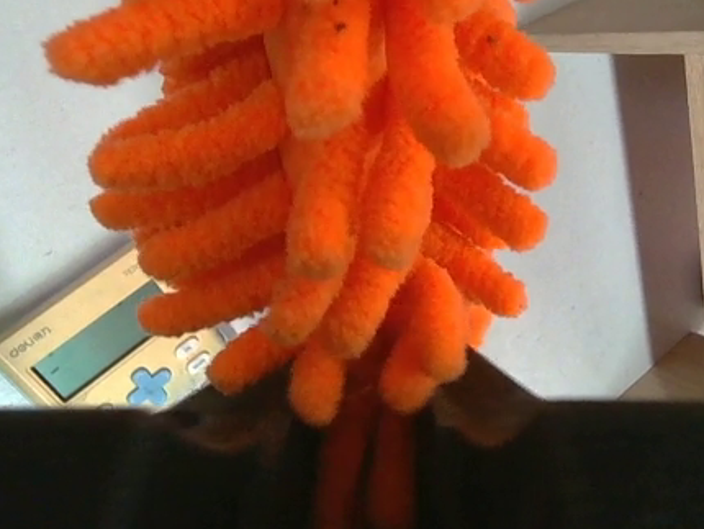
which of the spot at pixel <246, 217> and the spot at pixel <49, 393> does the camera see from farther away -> The spot at pixel <49, 393>.
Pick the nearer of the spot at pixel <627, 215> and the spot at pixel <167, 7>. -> The spot at pixel <167, 7>.
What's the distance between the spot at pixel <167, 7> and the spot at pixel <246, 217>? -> 3.1 centimetres.
